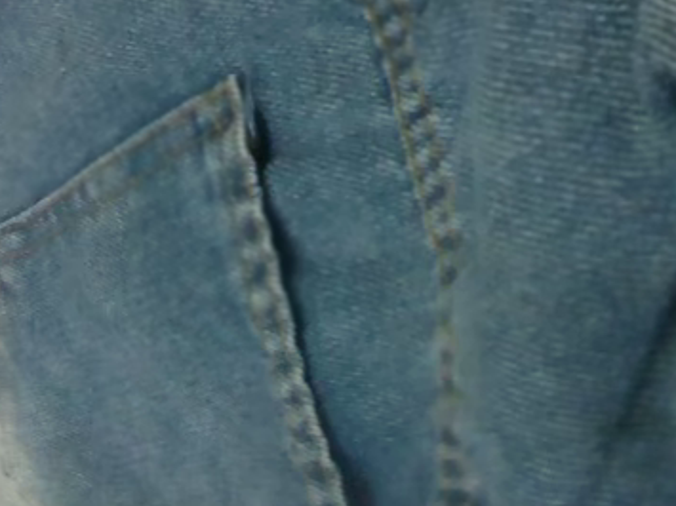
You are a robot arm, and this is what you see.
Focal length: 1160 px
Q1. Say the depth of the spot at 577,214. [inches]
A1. 5.4 inches

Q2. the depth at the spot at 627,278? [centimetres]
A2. 13.6 centimetres

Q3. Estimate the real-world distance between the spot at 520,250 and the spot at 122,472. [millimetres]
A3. 135 millimetres

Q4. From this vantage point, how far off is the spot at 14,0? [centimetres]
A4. 23.1 centimetres

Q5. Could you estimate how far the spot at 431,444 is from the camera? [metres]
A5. 0.173 metres

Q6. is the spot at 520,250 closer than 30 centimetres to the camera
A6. yes

